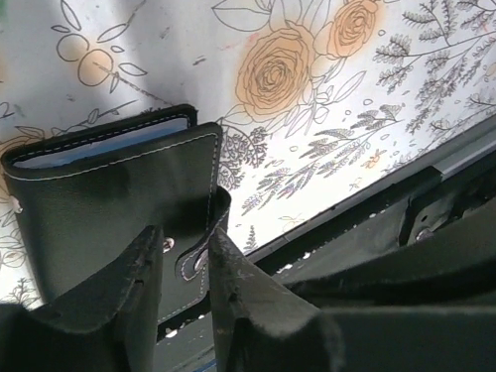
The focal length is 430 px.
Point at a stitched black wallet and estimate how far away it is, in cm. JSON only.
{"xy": [118, 177], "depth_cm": 14.5}
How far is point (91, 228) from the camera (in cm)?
15.4
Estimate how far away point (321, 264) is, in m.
0.295
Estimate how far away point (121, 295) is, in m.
0.085
